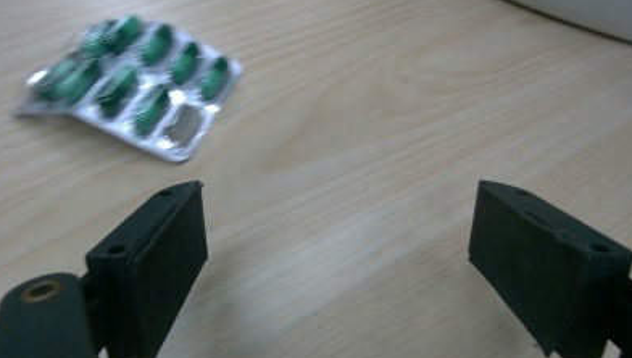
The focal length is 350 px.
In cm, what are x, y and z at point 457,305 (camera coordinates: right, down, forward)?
(4.3, 3.9, 10.8)

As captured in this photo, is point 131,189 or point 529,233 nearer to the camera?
point 529,233

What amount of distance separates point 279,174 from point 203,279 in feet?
0.147

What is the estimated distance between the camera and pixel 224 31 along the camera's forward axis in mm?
173

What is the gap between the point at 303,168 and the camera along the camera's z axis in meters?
0.132

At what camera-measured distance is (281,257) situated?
11.4 cm

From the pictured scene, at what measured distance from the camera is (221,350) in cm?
9.9

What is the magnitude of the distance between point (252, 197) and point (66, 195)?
66mm

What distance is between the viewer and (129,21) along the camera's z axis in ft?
0.466

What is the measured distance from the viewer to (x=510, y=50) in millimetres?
174

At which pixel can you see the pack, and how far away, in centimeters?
[131,81], 13.0 centimeters

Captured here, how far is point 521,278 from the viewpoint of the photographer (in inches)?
3.02

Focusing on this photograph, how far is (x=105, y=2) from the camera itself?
0.598 feet

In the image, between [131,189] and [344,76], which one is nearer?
[131,189]

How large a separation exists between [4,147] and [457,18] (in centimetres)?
21.6

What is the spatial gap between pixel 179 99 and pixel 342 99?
67mm

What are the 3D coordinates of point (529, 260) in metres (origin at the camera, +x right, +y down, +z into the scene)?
(0.045, 0.017, 0.074)

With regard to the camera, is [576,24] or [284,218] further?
[576,24]
